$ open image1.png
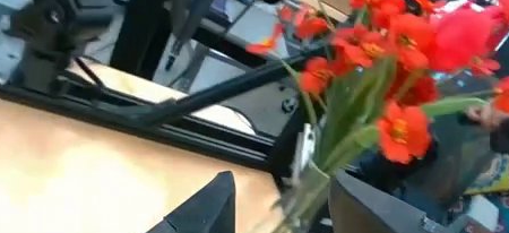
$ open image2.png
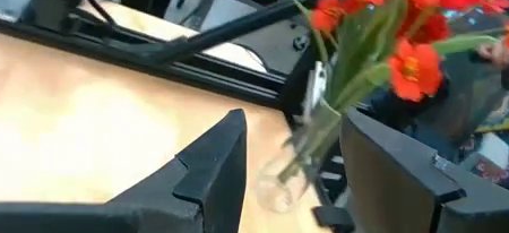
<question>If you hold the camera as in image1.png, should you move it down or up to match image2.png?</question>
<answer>down</answer>
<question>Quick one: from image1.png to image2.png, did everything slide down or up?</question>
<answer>up</answer>
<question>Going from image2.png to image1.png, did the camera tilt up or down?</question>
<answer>up</answer>
